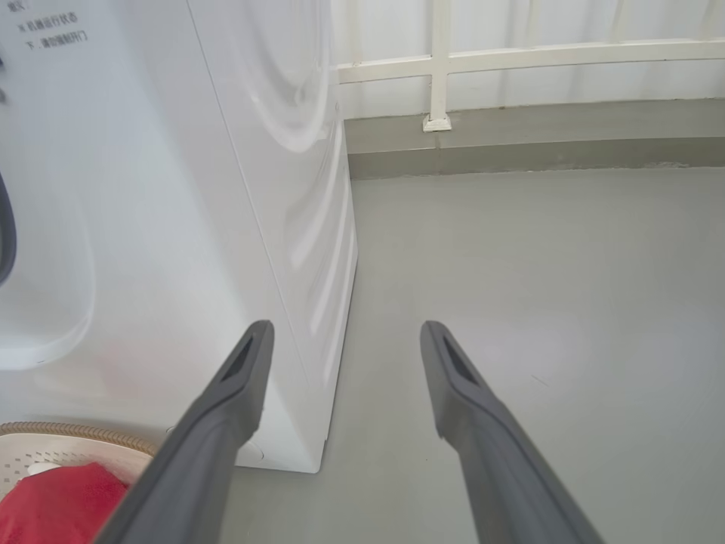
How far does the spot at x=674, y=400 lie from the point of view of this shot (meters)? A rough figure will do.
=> Estimated at 0.51 m.
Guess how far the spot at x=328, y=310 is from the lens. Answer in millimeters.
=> About 495 mm from the camera.
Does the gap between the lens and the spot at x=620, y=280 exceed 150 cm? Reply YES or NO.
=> NO.
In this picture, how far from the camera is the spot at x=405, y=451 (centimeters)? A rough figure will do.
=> Its depth is about 48 cm.
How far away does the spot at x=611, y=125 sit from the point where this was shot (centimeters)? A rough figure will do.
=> The spot at x=611, y=125 sits about 104 cm away.
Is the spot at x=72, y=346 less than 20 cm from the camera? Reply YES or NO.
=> NO.
